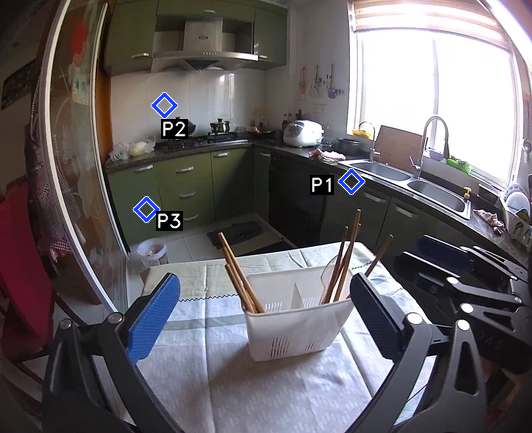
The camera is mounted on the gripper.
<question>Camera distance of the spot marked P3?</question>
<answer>roughly 1.52 metres</answer>
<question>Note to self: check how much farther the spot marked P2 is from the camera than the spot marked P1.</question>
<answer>roughly 0.64 metres</answer>
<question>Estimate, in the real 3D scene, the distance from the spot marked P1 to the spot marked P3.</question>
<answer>roughly 1.55 metres</answer>
